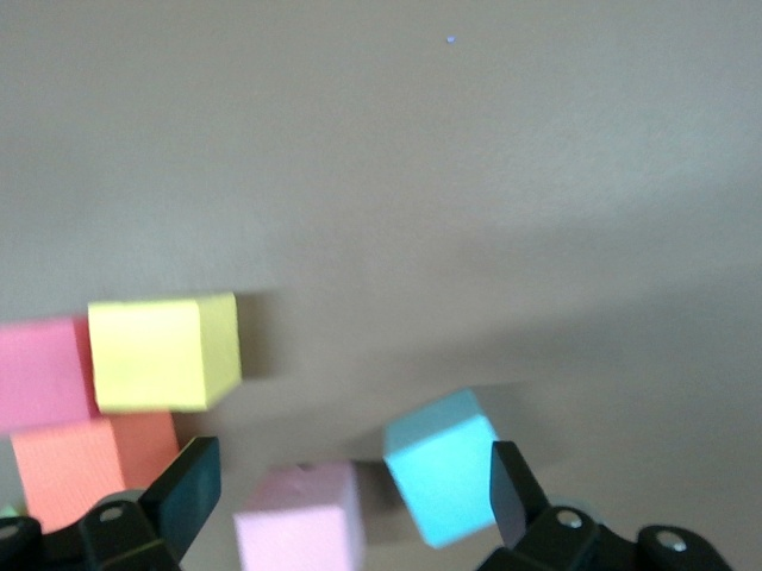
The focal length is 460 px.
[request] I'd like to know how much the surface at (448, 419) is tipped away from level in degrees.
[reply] 90
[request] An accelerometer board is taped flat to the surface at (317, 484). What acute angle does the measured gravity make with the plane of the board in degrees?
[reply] 1
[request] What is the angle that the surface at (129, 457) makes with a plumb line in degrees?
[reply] 1
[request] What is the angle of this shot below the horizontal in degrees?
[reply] 86
